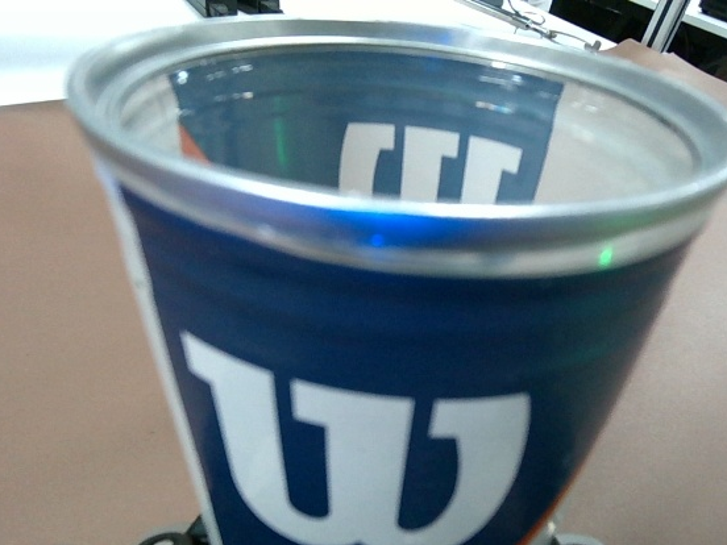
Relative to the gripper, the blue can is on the right.
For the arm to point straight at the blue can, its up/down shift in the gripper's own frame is 81 mm up.
